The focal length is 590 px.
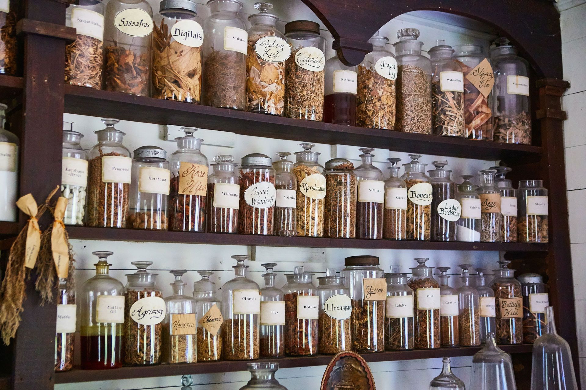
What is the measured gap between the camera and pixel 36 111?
128 cm

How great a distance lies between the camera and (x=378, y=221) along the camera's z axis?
177 centimetres

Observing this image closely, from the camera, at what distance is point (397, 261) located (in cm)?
204

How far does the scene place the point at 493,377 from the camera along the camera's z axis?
68.6 inches

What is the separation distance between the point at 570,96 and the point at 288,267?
1.21m

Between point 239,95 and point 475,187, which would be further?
point 475,187

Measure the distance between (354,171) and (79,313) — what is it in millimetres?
876

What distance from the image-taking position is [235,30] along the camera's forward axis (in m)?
1.59

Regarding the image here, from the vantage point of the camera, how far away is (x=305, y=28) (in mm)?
1717

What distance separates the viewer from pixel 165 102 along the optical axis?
4.86 ft

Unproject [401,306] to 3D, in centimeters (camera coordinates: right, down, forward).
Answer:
(32, 33, 176)

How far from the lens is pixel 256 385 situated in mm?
1454

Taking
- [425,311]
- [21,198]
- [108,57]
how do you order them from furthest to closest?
[425,311] → [108,57] → [21,198]

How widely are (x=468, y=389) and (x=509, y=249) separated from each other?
52 cm

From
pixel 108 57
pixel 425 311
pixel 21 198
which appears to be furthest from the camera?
pixel 425 311

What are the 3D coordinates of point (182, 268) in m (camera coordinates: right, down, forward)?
(-0.32, 0.21, 1.70)

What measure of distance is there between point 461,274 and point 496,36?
96 centimetres

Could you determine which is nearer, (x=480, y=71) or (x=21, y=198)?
(x=21, y=198)

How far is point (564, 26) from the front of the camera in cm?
219

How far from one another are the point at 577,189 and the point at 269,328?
4.05 feet

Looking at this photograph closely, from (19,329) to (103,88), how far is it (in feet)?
2.03

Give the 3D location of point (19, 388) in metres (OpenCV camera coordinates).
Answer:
(-0.56, 0.40, 1.21)
